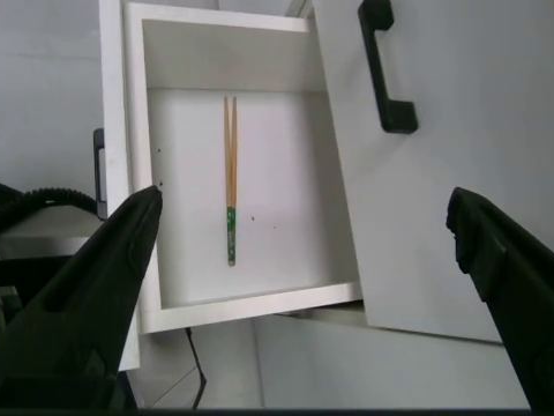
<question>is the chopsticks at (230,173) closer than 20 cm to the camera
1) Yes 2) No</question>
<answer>2) No</answer>
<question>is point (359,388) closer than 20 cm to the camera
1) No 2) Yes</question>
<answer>1) No</answer>
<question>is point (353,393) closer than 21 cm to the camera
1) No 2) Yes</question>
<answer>1) No</answer>
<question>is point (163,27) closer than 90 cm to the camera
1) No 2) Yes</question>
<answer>2) Yes</answer>
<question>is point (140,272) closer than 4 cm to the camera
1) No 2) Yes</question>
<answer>1) No</answer>
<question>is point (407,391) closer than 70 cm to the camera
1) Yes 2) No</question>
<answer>1) Yes</answer>
